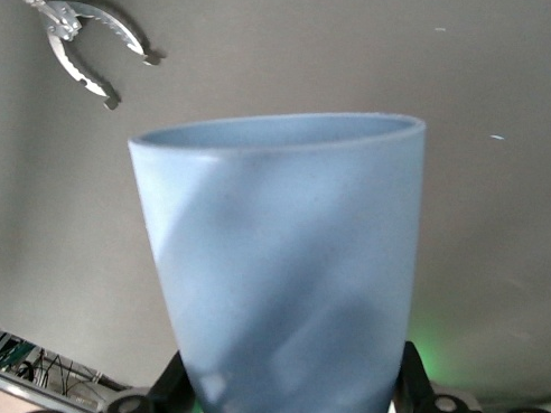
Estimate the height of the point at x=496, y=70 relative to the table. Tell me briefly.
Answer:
Measured up from the table, the point at x=496, y=70 is at 0.000 metres.
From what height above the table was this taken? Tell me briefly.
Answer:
The camera is 0.480 metres above the table.
